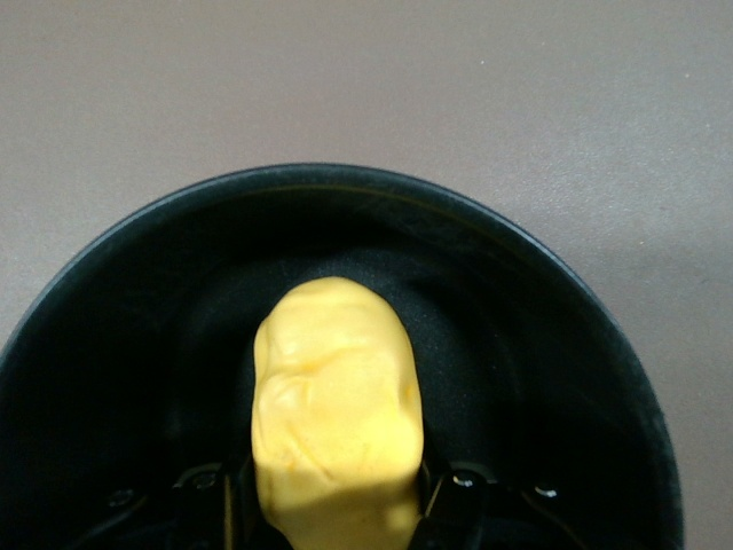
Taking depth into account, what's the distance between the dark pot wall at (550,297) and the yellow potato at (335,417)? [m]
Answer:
0.063 m
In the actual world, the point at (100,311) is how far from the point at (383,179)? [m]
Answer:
0.089 m
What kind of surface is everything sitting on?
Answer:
Plain, smooth greyish-brown surface
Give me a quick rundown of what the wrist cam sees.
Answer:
A lumpy yellow object sits between the dark gripper fingers at the bottom of the frame. Behind it is a round black pot or pan, which rests on a plain greyish-brown surface.
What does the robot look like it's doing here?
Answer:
It seems to be placing a yellow item into a black pot or picking it out of one.
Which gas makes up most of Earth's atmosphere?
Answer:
Nitrogen
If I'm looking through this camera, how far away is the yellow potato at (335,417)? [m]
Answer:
0.115 m
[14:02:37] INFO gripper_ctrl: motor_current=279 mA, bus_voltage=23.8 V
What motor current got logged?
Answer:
279 mA
